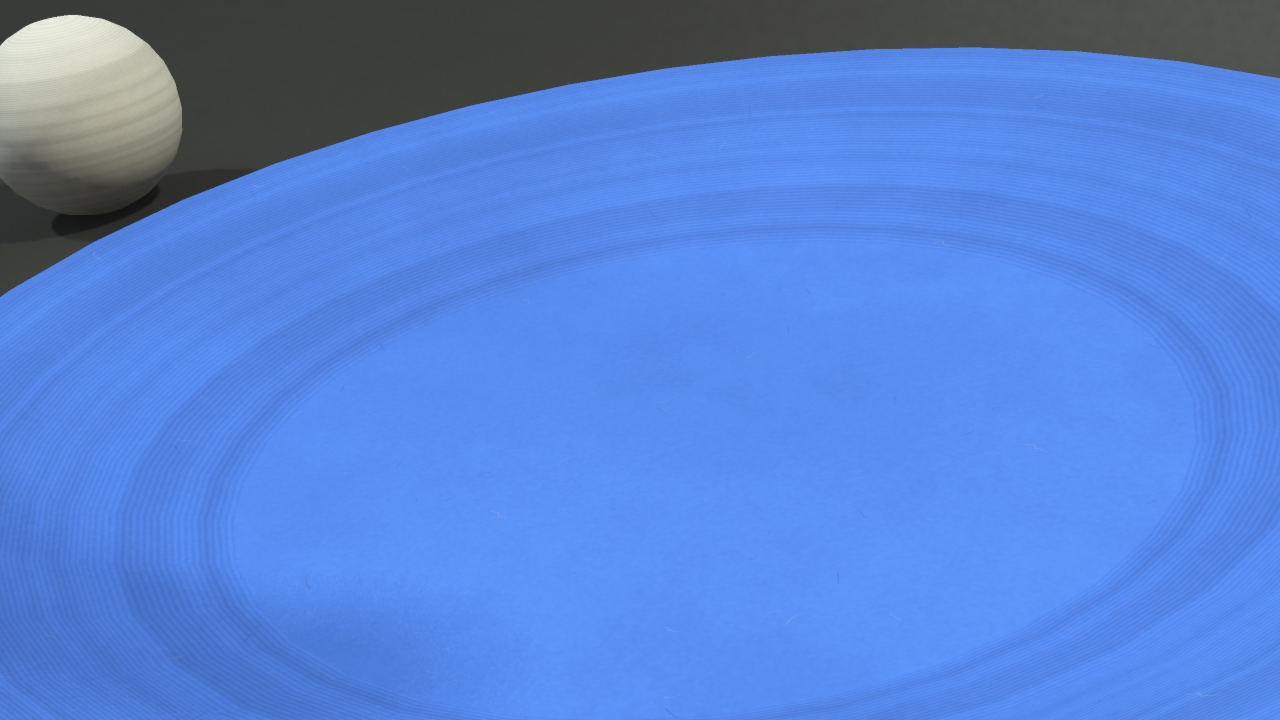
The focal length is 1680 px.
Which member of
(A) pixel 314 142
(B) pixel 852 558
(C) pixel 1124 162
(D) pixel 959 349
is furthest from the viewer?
(A) pixel 314 142

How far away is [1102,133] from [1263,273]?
0.168ft

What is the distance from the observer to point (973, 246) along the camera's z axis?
272mm

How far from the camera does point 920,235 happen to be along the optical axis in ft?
0.91

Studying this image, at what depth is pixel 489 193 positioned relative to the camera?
30.3cm

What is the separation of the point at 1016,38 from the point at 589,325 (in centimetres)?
17.1

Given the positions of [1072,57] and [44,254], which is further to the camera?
[44,254]

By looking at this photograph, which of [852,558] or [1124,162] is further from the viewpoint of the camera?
[1124,162]

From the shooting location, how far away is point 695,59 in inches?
16.30

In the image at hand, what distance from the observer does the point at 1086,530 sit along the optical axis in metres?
0.19

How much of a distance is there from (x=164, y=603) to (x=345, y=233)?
0.10 meters

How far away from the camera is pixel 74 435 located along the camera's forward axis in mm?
236

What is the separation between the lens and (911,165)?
292 millimetres

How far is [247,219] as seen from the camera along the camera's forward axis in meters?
0.29

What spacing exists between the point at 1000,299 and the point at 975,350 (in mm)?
18

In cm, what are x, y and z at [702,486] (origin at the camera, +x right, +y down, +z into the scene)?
(0.8, 1.6, 21.6)

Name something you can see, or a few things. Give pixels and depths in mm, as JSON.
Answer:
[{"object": "ball", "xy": [85, 115], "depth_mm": 344}]

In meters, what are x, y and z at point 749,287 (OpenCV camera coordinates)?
(0.018, -0.012, 0.272)
